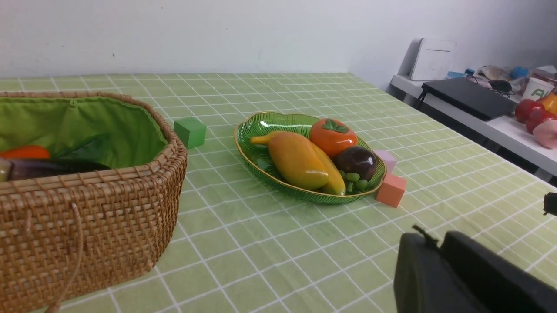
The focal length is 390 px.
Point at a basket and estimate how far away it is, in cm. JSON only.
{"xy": [86, 217], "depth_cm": 30.6}
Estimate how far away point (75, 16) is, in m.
0.635
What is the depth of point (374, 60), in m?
1.179
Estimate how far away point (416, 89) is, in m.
1.249
